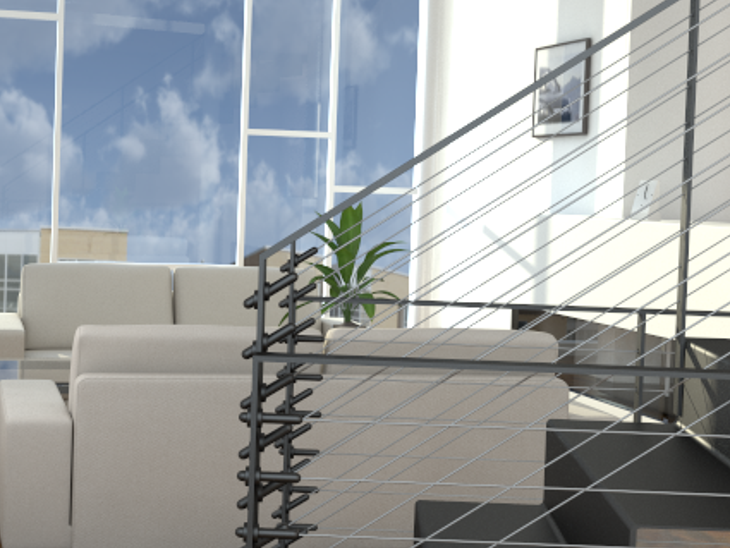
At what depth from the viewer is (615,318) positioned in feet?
18.3

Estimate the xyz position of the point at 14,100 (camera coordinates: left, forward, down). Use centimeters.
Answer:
(184, 794, -91)

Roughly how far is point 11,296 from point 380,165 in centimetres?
215

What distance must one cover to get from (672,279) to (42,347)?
2599mm

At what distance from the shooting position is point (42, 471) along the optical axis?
12.0 ft

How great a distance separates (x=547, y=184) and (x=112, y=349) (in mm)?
3610

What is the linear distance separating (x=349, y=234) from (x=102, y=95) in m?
3.24

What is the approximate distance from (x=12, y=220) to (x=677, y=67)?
3632 mm

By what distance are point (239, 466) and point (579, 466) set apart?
4.80 feet

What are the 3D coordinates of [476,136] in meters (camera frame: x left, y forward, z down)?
(-0.58, 7.89, -0.71)

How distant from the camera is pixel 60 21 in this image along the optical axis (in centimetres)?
795

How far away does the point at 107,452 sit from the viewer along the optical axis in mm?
3686

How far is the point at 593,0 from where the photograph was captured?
21.5 feet

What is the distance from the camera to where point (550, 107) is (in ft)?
22.7

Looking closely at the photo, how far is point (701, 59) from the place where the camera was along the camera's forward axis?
621 cm

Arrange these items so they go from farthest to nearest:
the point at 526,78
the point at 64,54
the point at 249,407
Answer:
the point at 64,54 → the point at 526,78 → the point at 249,407

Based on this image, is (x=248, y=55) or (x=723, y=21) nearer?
(x=723, y=21)

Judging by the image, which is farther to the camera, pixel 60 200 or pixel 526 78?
pixel 60 200

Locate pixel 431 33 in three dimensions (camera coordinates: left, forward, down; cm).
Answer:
(-33, 747, -118)

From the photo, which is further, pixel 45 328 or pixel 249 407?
pixel 45 328

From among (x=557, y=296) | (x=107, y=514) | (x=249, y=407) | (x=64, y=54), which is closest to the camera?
(x=249, y=407)

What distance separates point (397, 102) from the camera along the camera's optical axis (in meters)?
8.53

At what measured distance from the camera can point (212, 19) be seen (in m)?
8.20
